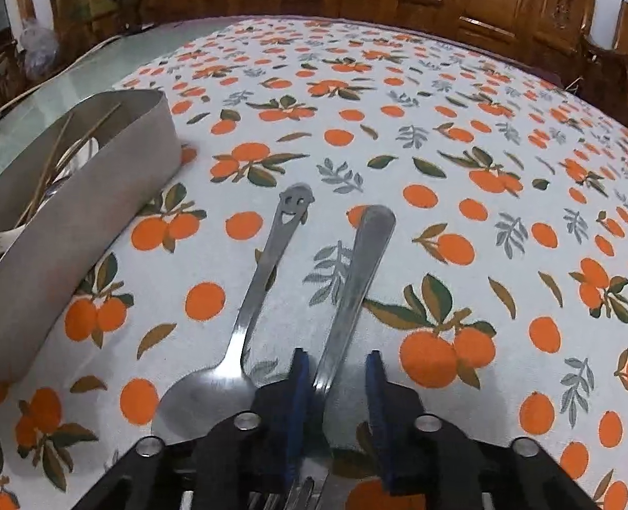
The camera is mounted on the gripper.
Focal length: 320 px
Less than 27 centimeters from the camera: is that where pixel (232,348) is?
Yes.
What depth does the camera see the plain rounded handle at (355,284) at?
That's 15.1 centimeters.
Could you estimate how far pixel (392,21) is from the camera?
It's 91.9 centimeters away.
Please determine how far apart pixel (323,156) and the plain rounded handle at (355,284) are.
It comes to 10.4 centimeters.
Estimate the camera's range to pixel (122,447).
About 10.4 centimeters.
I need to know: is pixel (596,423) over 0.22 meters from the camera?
No.
